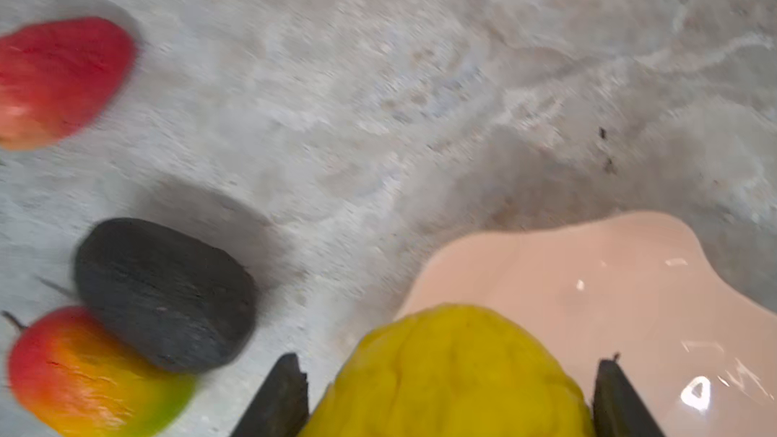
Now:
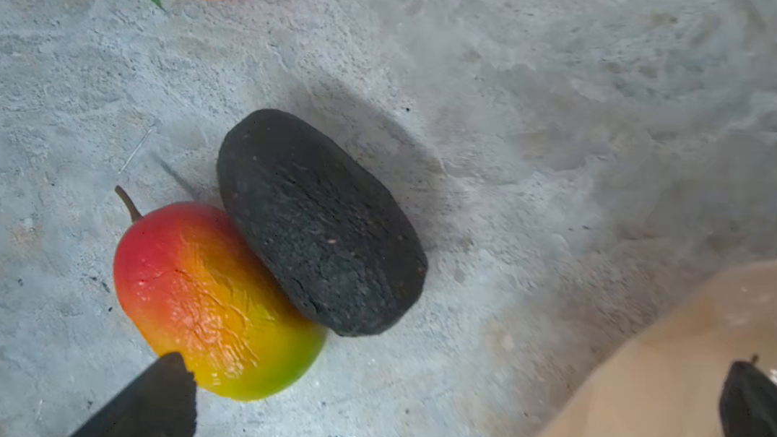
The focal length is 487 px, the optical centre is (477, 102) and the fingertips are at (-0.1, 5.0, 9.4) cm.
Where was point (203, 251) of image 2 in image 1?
[71, 343]
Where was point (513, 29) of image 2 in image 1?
[304, 96]
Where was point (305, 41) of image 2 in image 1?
[138, 152]
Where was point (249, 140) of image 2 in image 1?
[89, 250]
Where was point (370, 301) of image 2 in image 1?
[203, 344]
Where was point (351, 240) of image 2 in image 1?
[178, 304]
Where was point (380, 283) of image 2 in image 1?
[207, 328]
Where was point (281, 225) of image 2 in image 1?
[123, 307]
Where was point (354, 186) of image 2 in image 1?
[178, 261]
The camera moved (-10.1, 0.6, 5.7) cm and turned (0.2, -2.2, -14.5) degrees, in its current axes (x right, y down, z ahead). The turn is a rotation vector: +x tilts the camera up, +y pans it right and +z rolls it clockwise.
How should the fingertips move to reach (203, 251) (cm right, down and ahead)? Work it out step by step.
In image 1: (71, 343)
Lens distortion: small
With the camera's turn undone = (71, 343) rotated by (-0.2, 2.2, 14.5) degrees = (56, 234)
Shift in x = 56 − 203 = -147 px
Pixels from centre = 56 − 477 = -421 px
Depth = (focal length × move right − pixels from centre × move ahead) ÷ shift = (487 × (-10.1) − (-421) × 5.7) ÷ (-147) = (-4918.7 − (-2399.7)) ÷ (-147) = -2519 ÷ (-147) = 17.1 cm
Right of the camera ≈ -9.6 cm
Down from the camera ≈ 4.9 cm
Offset = (right, down, depth) − fingertips = (-9.6, 4.9, 17.1) − (-0.1, 5.0, 9.4) = (-9.5, -0.1, 7.7) cm
Is that point where the fingertips would close? no
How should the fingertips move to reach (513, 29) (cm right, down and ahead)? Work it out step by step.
In image 1: (304, 96)
Lens distortion: small
With the camera's turn undone = (304, 96) rotated by (-0.2, 2.2, 14.5) degrees = (331, 58)
Shift in x = 331 − 513 = -182 px
Pixels from centre = 331 − 477 = -146 px
Depth = (focal length × move right − pixels from centre × move ahead) ÷ shift = (487 × (-10.1) − (-146) × 5.7) ÷ (-182) = (-4918.7 − (-832.2)) ÷ (-182) = -4086.5 ÷ (-182) = 22.5 cm
Right of the camera ≈ 1.6 cm
Down from the camera ≈ -3.1 cm
Offset = (right, down, depth) − fingertips = (1.6, -3.1, 22.5) − (-0.1, 5.0, 9.4) = (1.7, -8.1, 13.1) cm
Is that point where the fingertips would close? no
